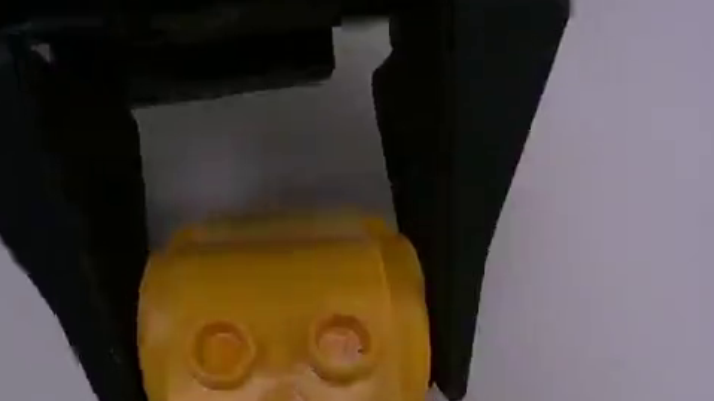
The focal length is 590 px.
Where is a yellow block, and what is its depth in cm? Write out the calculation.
Location: (285, 337)
Opposite edges: (149, 400), (424, 400)
Size in pixels = 424 - 149 = 275 px
True size ≈ 4.1 cm
Depth = focal length · true size / size in pixels = 590 · 4.1 / 275 = 8.8 cm
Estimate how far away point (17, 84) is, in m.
0.082
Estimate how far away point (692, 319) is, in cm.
13.9
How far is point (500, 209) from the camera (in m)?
0.097
